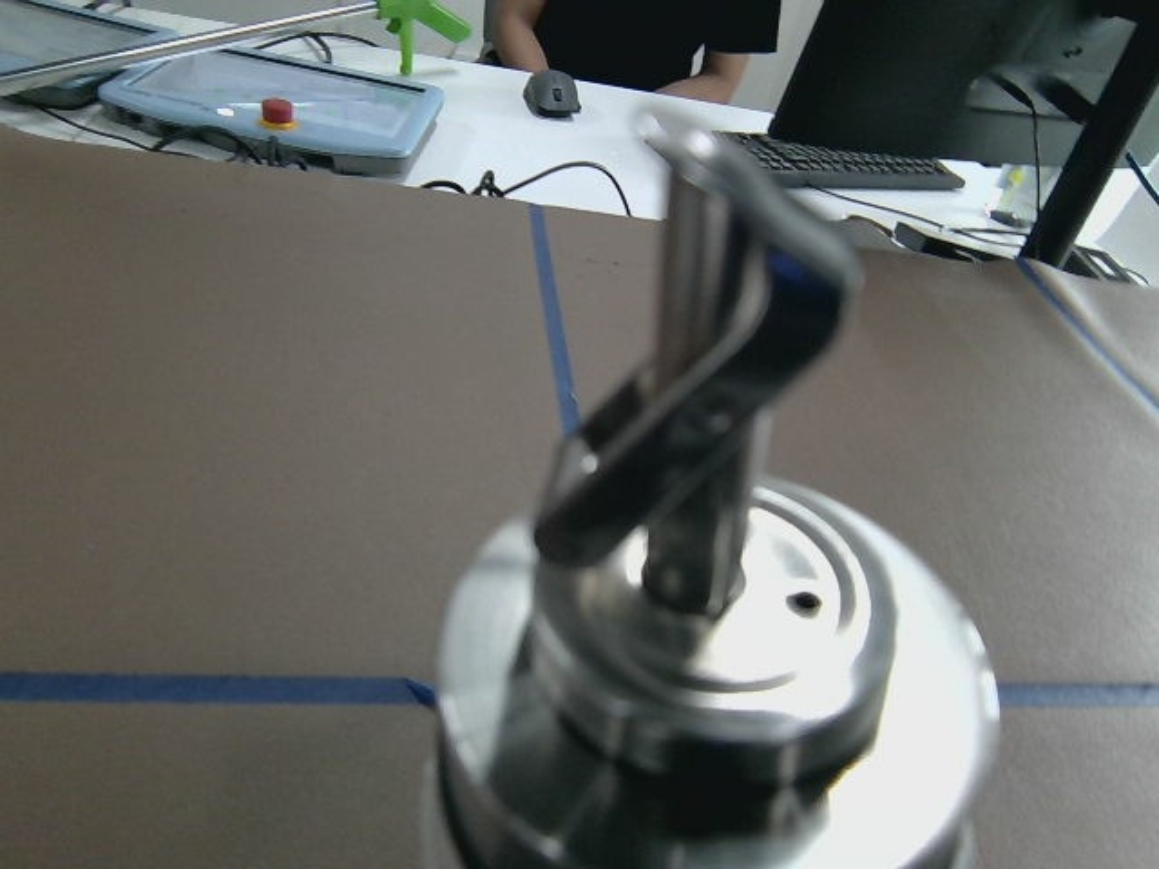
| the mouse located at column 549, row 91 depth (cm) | 107 |
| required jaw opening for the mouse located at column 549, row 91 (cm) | 7 |
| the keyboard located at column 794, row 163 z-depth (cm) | 105 |
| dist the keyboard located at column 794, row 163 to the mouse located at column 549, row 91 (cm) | 32 |
